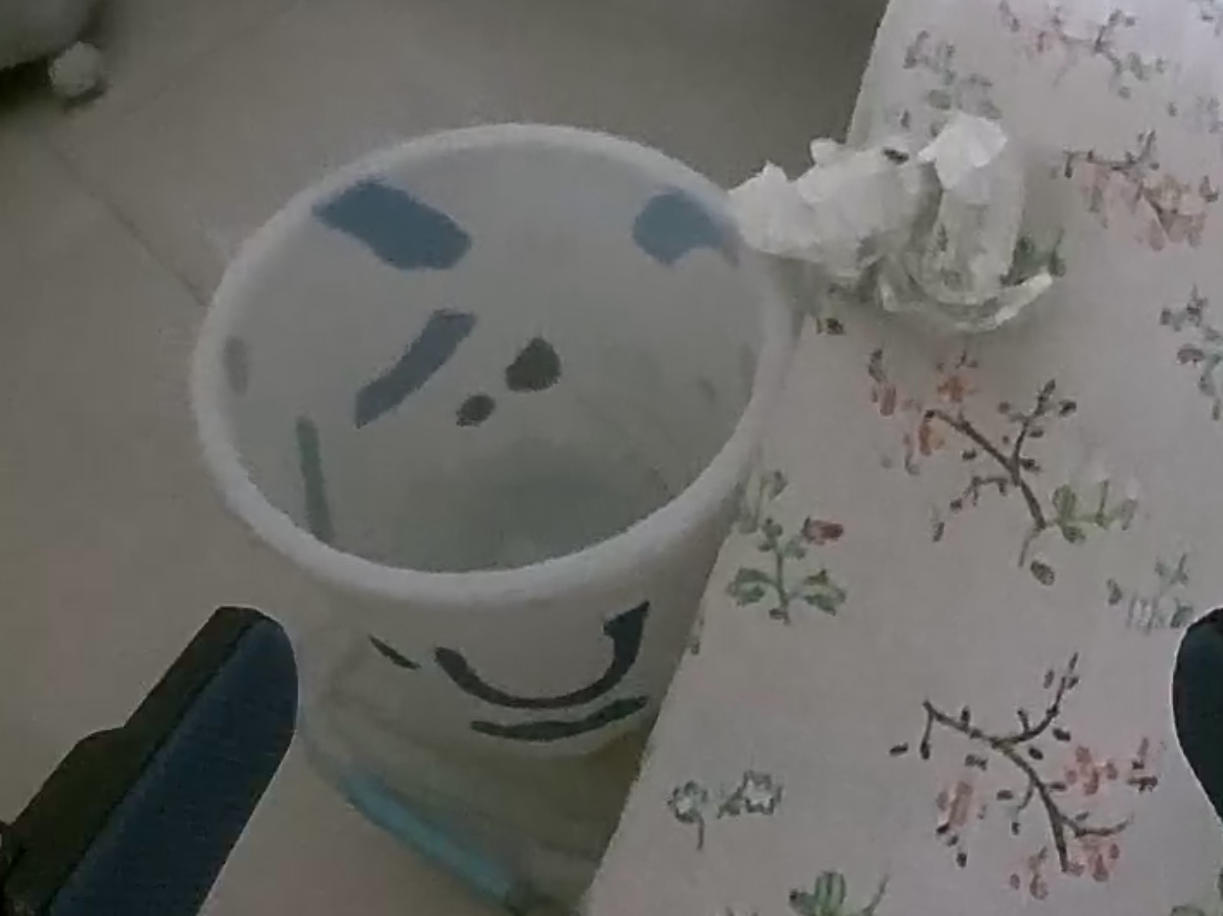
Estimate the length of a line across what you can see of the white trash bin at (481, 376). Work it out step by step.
True size ≈ 15.3 cm
Edges: (258, 534), (790, 342)
Size in pixels = √((790 - 258)² + (534 - 342)²) = 566 px
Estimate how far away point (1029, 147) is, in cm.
33.5
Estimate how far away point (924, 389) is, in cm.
27.3
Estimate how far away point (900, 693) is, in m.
0.215
